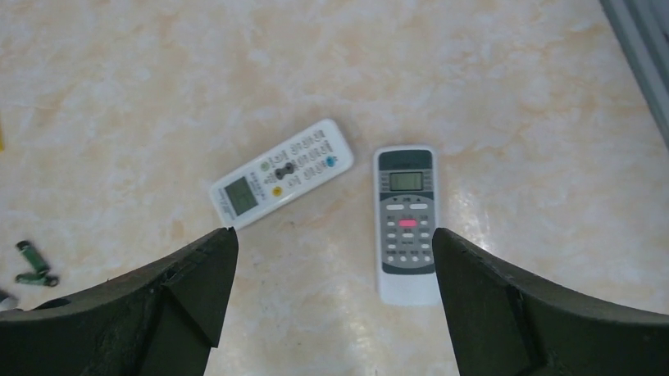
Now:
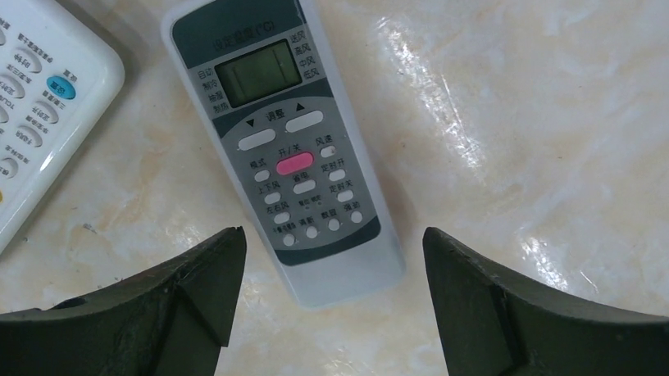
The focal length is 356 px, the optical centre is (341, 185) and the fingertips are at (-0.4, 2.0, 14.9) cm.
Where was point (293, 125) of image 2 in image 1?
[413, 206]
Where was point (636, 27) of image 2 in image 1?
[583, 216]
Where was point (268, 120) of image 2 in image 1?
[403, 200]
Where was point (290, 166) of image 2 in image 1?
[405, 223]
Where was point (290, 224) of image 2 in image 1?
[394, 251]
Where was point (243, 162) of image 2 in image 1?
[384, 214]
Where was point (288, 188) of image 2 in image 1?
[400, 233]
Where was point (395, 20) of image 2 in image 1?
[469, 179]
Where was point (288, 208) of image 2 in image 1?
[396, 243]
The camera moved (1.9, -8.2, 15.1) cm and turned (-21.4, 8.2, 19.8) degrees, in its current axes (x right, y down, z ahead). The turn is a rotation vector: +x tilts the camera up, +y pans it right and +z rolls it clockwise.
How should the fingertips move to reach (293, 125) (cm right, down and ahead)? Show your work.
Match in image 1: (413, 206)
Lens distortion: small
With the camera's turn undone = (413, 206) rotated by (21.4, -8.2, -19.8) degrees = (344, 54)
Parallax in y = 54 - 125 = -71 px
Pixels from centre = 54 - 185 = -131 px
Depth = (focal length * move down - pixels from centre * move ahead) / parallax = (356 * (-8.2) - (-131) * 15.1) / (-71) = (-2919.2 - (-1978.1)) / (-71) = -941.1 / (-71) = 13.3 cm
Right of the camera = (x - centre x) * depth / focal length = (293 - 341) * 13.3 / 356 = -1.8 cm
Down from the camera = (y - centre y) * depth / focal length = (125 - 185) * 13.3 / 356 = -2.2 cm
From the fingertips = (right, down, depth) - fingertips = (-1.8, -2.2, 13.3) - (-0.4, 2.0, 14.9) = (-1.4, -4.2, -1.6) cm
If I closed now, would that point be between the fingertips? no
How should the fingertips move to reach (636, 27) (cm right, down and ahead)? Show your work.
Match in image 1: (583, 216)
Lens distortion: small
With the camera's turn undone = (583, 216) rotated by (21.4, -8.2, -19.8) degrees = (504, 9)
Parallax in x = 504 - 636 = -132 px
Pixels from centre = 504 - 341 = 163 px
Depth = (focal length * move right - pixels from centre * move ahead) / parallax = (356 * 1.9 - 163 * 15.1) / (-132) = (676.4 - 2461.3) / (-132) = -1784.9 / (-132) = 13.5 cm
Right of the camera ≈ 11.4 cm
Down from the camera ≈ -6.1 cm
From the fingertips = (right, down, depth) - fingertips = (11.4, -6.1, 13.5) - (-0.4, 2.0, 14.9) = (11.8, -8.1, -1.4) cm
If I closed now, would that point be between the fingertips? no
